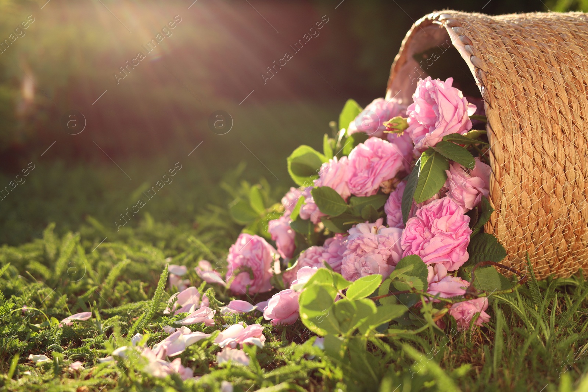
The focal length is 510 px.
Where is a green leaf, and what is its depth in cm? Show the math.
Location: (410, 191)
Opposite edges: (402, 221), (419, 158)
Apparent size = √((419 - 402)² + (221 - 158)²) = 65 px
Real size ≈ 5.7 cm
Distance from the camera = focal length × real size / apparent size = 510 × 5.7 / 65 = 44.7 cm
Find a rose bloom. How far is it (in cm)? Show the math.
Location: (437, 112)
Opposite edges: (415, 154), (454, 87)
Apparent size = √((454 - 415)² + (154 - 87)²) = 78 px
Real size ≈ 6.7 cm
Distance from the camera = focal length × real size / apparent size = 510 × 6.7 / 78 = 43.8 cm
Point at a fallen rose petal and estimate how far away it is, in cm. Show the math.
Location: (199, 317)
Opposite edges: (175, 322), (214, 313)
Apparent size = √((214 - 175)² + (322 - 313)²) = 40 px
Real size ≈ 3.7 cm
Distance from the camera = focal length × real size / apparent size = 510 × 3.7 / 40 = 47.2 cm
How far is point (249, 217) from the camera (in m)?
0.638
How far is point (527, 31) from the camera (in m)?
0.472
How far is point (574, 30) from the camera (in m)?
0.476
